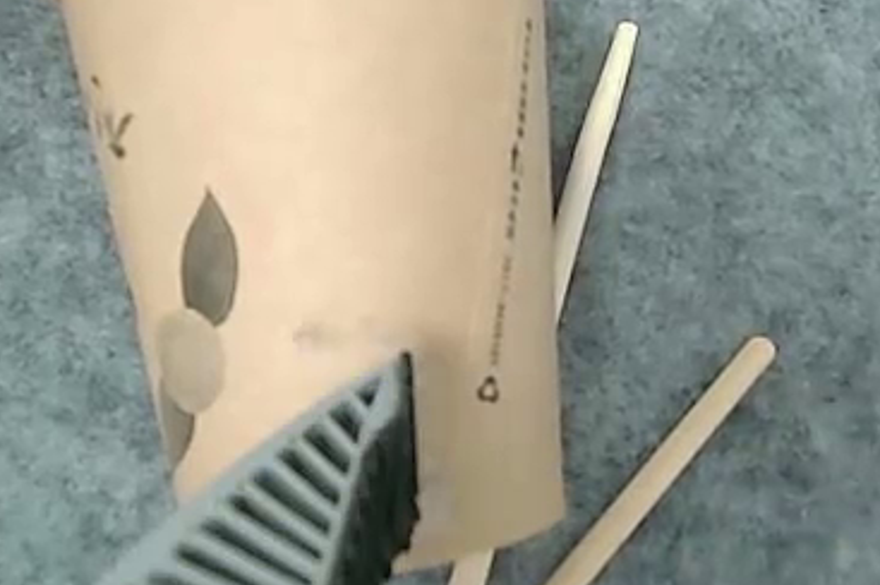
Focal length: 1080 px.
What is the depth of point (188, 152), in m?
0.132
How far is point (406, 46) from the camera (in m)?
0.134
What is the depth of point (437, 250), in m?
0.135
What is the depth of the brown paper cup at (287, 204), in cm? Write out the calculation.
Actual size ≈ 5.8 cm
Edge pixels: (111, 209), (550, 199)
Size in pixels = √((550 − 111)² + (209 − 199)²) = 439 px
Depth = focal length × actual size ÷ size in pixels = 1080 × 5.8 ÷ 439 = 14.3 cm
